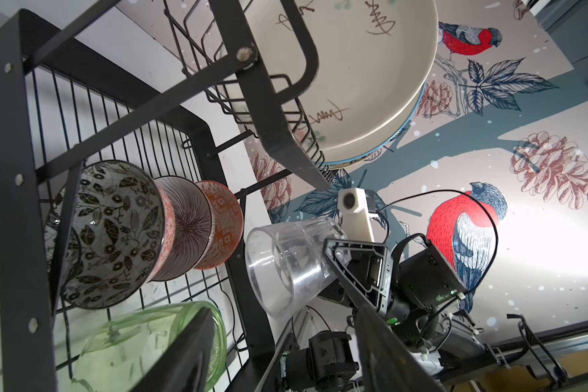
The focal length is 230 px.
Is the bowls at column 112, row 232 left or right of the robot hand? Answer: Looks like left.
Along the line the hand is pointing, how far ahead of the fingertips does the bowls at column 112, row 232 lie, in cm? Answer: Still 13.1 cm.
